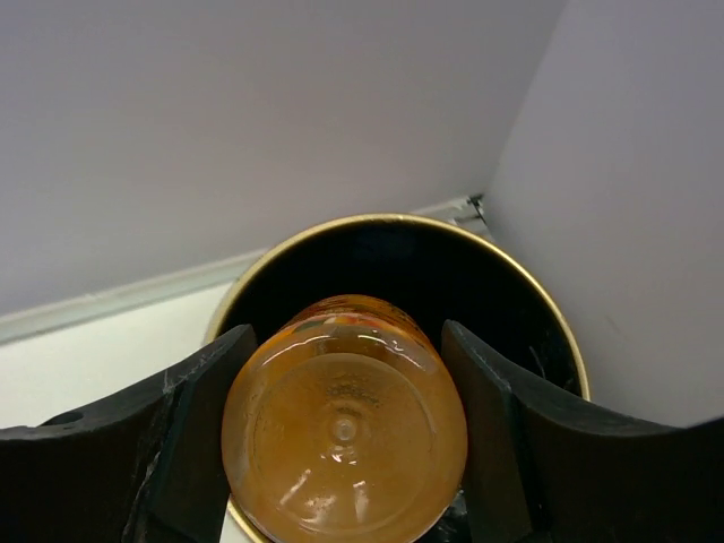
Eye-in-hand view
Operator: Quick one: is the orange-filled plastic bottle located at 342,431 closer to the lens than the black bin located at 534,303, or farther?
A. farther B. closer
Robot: B
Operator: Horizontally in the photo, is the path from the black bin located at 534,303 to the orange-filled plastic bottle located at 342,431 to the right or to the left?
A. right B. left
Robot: B
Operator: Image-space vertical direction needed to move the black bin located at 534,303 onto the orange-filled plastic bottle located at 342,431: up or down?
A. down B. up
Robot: A
